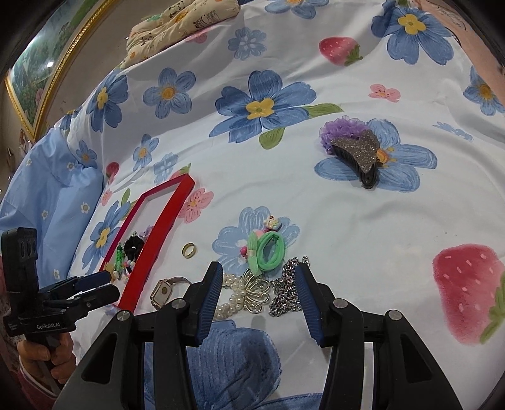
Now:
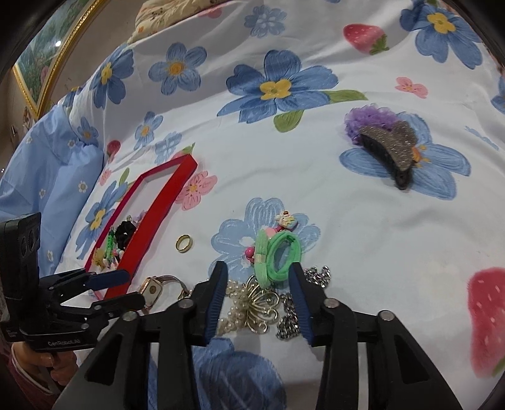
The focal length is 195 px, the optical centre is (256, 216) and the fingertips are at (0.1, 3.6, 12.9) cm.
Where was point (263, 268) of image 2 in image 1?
[254, 261]
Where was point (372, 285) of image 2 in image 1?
[343, 269]
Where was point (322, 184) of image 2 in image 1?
[301, 192]
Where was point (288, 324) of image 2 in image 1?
[278, 303]
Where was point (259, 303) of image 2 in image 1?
[254, 290]
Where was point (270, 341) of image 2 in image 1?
[264, 318]
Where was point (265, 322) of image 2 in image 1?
[260, 304]
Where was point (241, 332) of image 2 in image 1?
[241, 313]
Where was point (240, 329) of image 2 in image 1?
[240, 311]
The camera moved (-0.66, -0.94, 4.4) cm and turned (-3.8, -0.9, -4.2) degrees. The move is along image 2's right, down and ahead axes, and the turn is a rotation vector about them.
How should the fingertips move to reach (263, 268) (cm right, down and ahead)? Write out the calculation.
Match in image 1: (254, 261)
Lens distortion: small
Without the rotation = (254, 261) rotated by (3.8, 0.9, 4.2) degrees = (254, 247)
Parallax in y = 247 − 268 = -21 px
Pixels from centre = 247 − 216 = 31 px
Depth = (focal length × move down − pixels from centre × move ahead) ÷ parallax = (195 × (-0.94) − 31 × 4.4) ÷ (-21) = (-183.3 − 136.4) ÷ (-21) = -319.7 ÷ (-21) = 15.2 cm
Right of the camera ≈ 0.5 cm
Down from the camera ≈ 4.2 cm
From the fingertips = (right, down, depth) − fingertips = (0.5, 4.2, 15.2) − (0.1, 3.6, 12.9) = (0.4, 0.6, 2.3) cm
Between the fingers? no
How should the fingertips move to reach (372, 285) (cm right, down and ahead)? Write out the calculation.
Match in image 1: (343, 269)
Lens distortion: too large to triangulate
Depth ≈ 12.1 cm
Right of the camera ≈ 8.7 cm
Down from the camera ≈ 5.2 cm
From the fingertips = (right, down, depth) − fingertips = (8.7, 5.2, 12.1) − (0.1, 3.6, 12.9) = (8.6, 1.6, -0.8) cm
Between the fingers? no
